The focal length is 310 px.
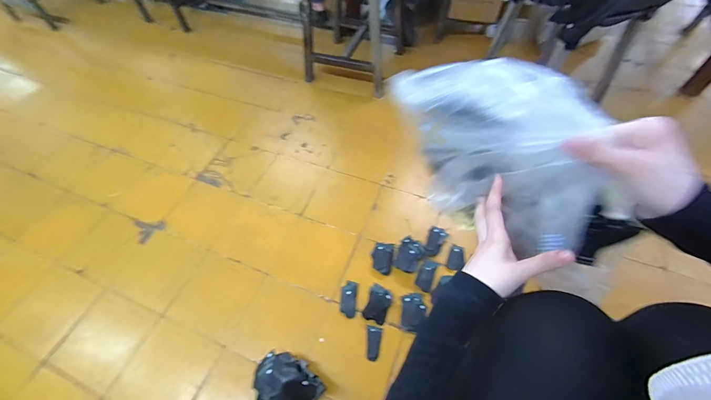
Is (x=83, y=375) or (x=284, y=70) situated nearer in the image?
(x=83, y=375)

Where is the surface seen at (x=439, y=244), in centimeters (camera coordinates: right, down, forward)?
(23.2, 12.2, 85.7)

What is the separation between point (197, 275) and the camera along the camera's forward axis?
2.793 feet

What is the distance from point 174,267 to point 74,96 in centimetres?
93.1

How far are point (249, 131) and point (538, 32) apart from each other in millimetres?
1253

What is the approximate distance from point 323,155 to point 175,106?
0.64 m

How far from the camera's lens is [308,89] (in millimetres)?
1265

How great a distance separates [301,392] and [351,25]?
137.4 cm

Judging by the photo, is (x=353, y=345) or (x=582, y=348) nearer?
(x=582, y=348)

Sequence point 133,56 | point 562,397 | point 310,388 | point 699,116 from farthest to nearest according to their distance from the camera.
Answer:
point 133,56, point 699,116, point 310,388, point 562,397

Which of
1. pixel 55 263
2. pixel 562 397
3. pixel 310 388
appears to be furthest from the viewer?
pixel 55 263

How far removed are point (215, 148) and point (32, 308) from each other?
63.7 cm

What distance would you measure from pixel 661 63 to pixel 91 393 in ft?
7.09

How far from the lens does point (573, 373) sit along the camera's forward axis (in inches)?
12.41

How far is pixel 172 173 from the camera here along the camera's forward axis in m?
1.03

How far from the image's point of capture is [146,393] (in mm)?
695

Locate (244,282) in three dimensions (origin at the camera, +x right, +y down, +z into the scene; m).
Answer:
(-0.297, 0.222, 0.837)

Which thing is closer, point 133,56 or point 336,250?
point 336,250

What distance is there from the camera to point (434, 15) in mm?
1319

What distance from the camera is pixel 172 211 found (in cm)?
95.6

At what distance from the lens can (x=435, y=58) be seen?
57.00 inches

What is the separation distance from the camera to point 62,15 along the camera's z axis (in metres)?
1.56

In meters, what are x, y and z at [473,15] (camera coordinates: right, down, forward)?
(0.494, -0.771, 1.304)
